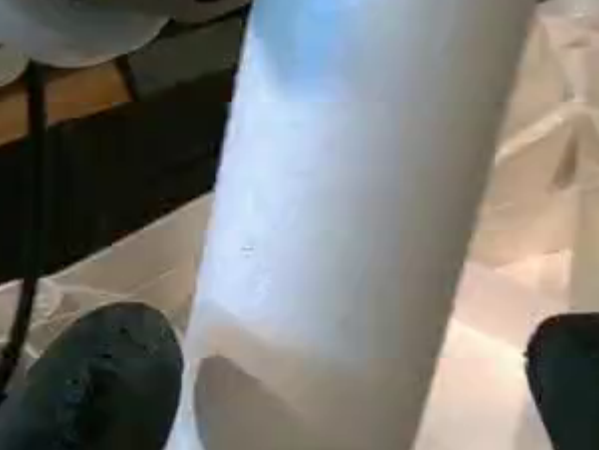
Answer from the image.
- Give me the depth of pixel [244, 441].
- around 11.1cm
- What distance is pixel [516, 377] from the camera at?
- around 34.8cm
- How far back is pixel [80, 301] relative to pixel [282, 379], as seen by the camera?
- around 31.5cm
